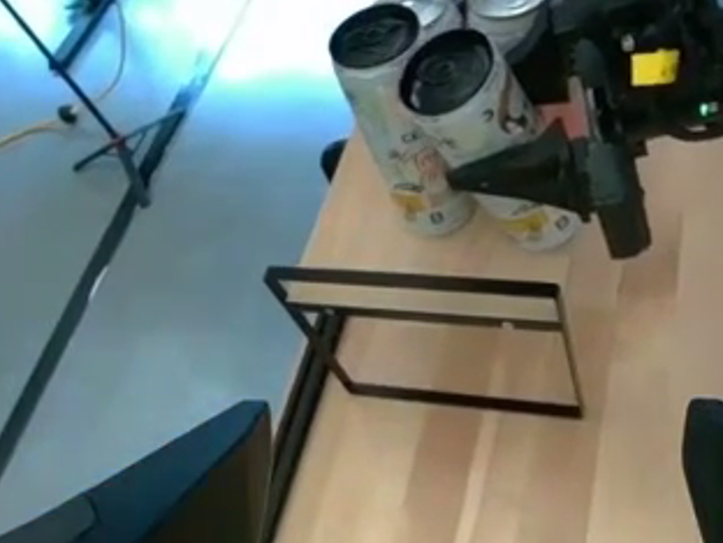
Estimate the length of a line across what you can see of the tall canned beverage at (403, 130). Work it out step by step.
Physical size ≈ 15.8 cm
Opposite edges: (366, 10), (435, 234)
Size in pixels = sqrt((435 - 366)^2 + (234 - 10)^2) = 234 px
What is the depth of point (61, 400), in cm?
188.3
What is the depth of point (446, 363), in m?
0.646
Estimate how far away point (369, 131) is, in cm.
45.8
